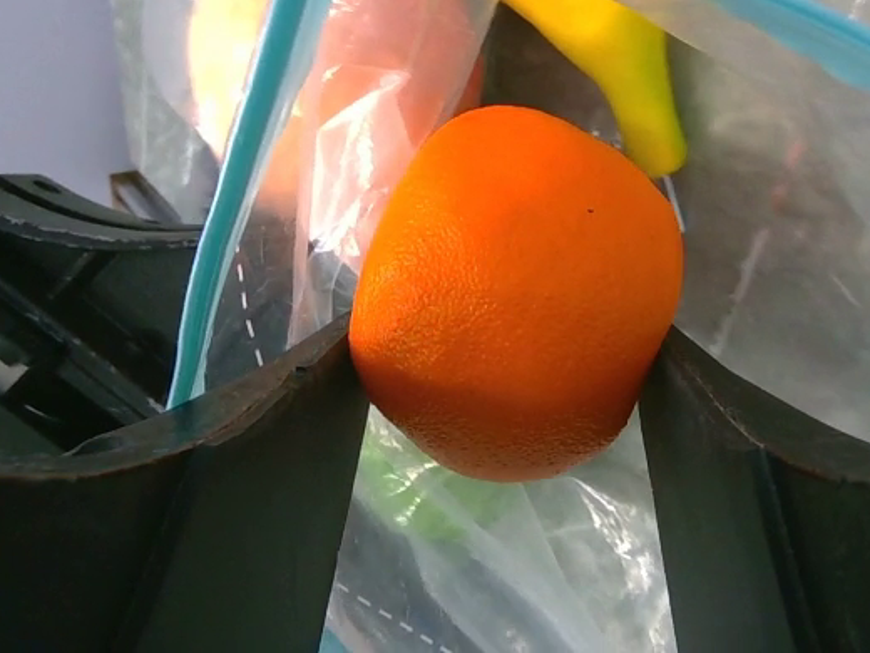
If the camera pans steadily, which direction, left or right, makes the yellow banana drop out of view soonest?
left
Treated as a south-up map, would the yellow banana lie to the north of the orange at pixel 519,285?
no
